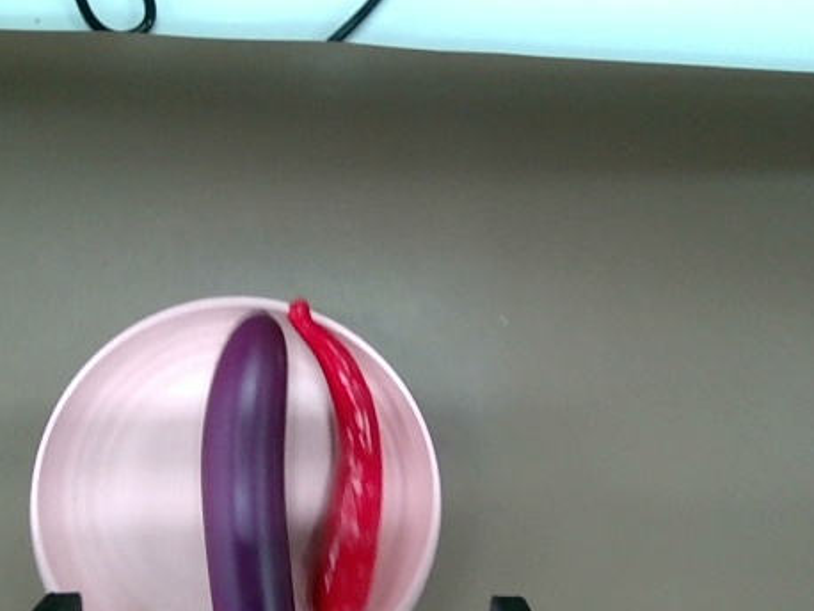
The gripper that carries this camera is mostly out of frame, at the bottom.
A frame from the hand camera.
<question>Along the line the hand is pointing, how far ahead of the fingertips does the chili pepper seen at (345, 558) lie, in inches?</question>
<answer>About 6.4 inches, forward only.</answer>
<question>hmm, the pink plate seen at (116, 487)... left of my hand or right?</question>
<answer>I'd say left.</answer>
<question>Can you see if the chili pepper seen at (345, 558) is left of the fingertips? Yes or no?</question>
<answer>No.</answer>
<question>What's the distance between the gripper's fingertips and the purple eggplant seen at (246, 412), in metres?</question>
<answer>Close to 0.168 metres.</answer>
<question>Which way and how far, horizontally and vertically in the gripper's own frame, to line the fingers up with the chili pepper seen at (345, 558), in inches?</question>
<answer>Move the gripper 0.6 inches right and 2.1 inches down.</answer>
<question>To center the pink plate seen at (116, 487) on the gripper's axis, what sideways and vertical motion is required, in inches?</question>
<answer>Aligning the claw with the pink plate seen at (116, 487) in the end effector's frame takes 4.0 inches left and 1.0 inches down.</answer>
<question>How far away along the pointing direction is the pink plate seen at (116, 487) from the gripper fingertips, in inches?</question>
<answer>7.3 inches or so.</answer>
